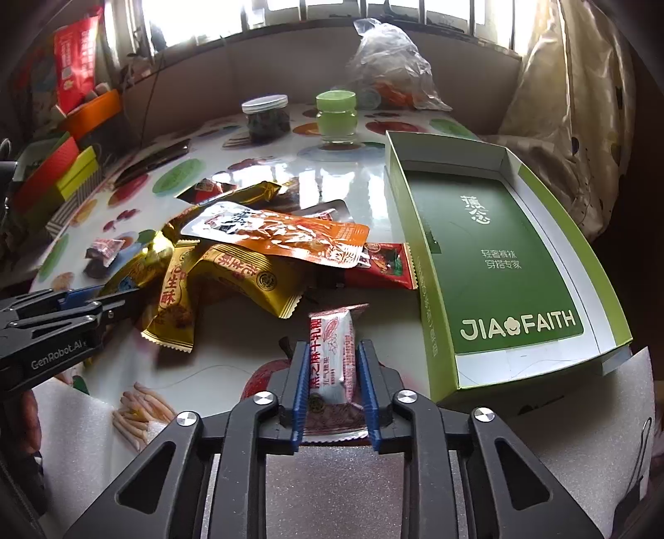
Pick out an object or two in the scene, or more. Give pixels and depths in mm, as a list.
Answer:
- green box (499, 270): 151 mm
- small red-and-white sachet (333, 353): 108 mm

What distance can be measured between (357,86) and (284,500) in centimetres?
57.3

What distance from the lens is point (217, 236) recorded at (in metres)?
0.147

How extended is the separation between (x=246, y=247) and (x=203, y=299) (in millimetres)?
49

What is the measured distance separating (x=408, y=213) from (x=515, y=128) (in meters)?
0.630

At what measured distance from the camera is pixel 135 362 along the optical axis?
128mm

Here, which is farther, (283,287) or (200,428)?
(283,287)

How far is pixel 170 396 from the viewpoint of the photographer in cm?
11.6

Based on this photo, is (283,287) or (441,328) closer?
(441,328)

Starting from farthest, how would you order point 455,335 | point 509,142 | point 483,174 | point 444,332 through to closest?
point 509,142, point 483,174, point 455,335, point 444,332

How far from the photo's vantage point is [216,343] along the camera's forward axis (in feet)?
0.448

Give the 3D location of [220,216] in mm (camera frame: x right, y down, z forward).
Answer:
(-77, -46, 164)

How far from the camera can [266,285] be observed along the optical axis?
5.36 inches

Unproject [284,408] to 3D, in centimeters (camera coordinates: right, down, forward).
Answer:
(-1.5, 4.0, 7.4)

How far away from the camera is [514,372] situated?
0.358 ft

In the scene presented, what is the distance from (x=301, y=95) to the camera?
48.5 centimetres

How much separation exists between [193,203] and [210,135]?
0.292 meters

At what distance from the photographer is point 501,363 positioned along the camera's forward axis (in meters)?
0.113
